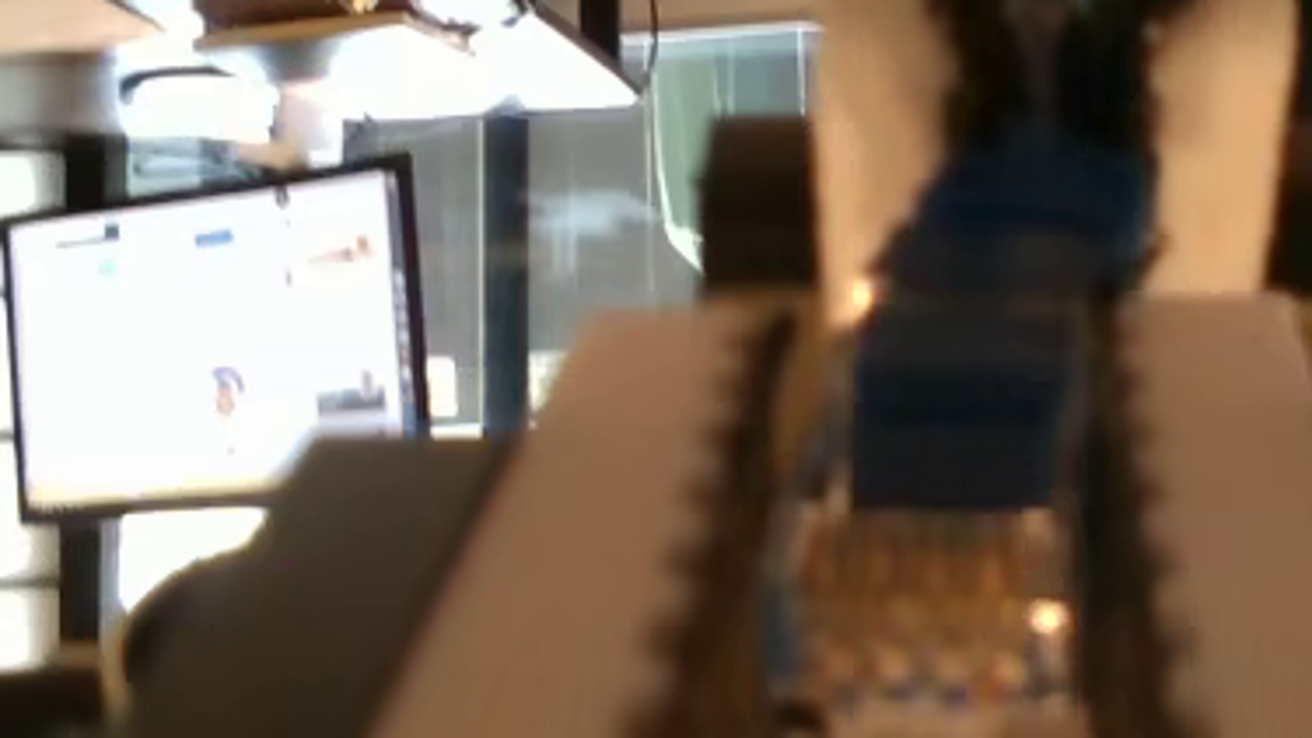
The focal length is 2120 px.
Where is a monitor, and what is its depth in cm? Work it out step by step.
Location: (215, 330)
Opposite edges: (12, 359), (416, 322)
Size in the image = √((416 - 12)² + (359 - 322)²) = 406 px
True size ≈ 37.6 cm
Distance = focal length · true size / size in the image = 2120 · 37.6 / 406 = 196.3 cm
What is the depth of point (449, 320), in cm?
273.4
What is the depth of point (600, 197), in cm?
277.6
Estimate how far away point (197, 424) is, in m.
1.923
